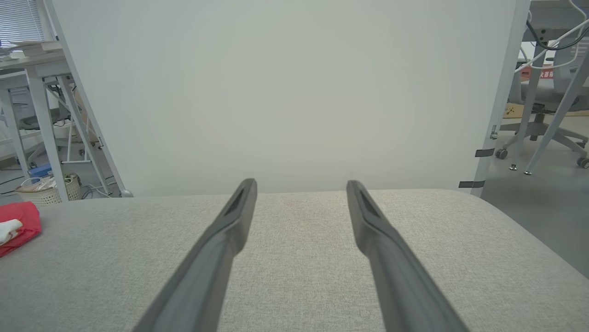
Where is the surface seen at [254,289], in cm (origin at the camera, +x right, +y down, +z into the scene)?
(-4.8, 14.9, 27.4)

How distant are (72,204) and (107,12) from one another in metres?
0.52

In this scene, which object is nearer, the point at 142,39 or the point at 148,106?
the point at 142,39

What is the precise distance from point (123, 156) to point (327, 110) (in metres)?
0.73

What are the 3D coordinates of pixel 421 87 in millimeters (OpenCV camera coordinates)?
(312, -193, 542)

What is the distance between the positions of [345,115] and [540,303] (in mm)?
488

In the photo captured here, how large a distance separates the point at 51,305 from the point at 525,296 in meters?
0.58

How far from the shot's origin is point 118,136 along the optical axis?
2.501ft

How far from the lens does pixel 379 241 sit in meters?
0.07

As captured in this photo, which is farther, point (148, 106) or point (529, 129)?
point (529, 129)

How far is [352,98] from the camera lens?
581 millimetres

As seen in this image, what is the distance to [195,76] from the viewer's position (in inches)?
24.70

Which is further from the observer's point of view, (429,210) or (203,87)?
(203,87)

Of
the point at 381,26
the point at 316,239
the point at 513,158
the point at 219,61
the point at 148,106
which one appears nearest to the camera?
the point at 316,239

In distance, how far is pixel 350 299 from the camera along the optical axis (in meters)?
0.26

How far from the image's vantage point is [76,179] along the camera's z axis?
1.32m

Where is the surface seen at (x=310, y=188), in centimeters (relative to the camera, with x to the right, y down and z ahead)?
(5.3, 6.8, 71.3)

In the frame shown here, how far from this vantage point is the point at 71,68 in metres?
0.68

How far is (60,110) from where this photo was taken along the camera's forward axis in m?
2.09

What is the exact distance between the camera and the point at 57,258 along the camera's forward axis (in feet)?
1.13

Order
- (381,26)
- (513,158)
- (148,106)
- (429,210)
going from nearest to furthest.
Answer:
(429,210), (381,26), (148,106), (513,158)

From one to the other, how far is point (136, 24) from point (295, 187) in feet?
2.10

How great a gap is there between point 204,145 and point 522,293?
75.6cm
